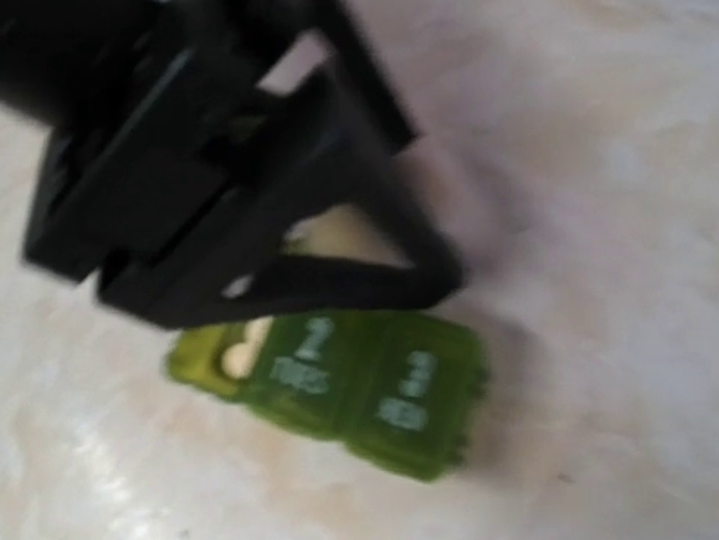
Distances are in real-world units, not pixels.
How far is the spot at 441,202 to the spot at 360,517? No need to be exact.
10 cm
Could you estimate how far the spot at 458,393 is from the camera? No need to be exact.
19 cm
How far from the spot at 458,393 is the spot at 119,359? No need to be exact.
12 cm
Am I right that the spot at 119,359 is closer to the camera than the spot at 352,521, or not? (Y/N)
N
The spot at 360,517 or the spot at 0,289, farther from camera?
The spot at 0,289
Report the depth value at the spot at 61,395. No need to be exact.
24 cm
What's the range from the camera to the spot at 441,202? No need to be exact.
23 cm
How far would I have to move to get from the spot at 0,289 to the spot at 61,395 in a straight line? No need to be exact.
5 cm
